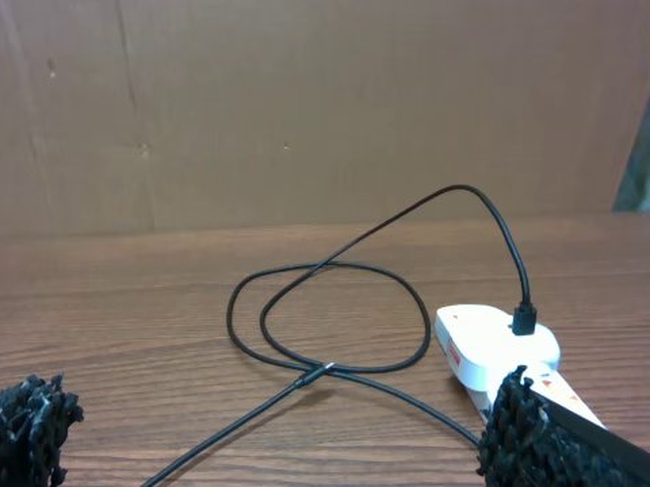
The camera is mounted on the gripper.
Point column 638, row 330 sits 42 cm from the camera.
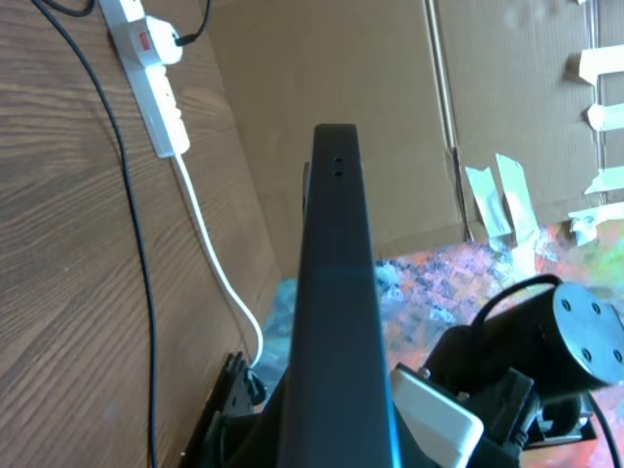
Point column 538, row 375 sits 22 cm from the camera.
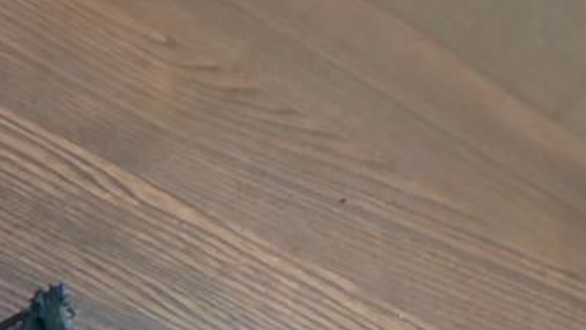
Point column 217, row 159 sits 34 cm from the camera.
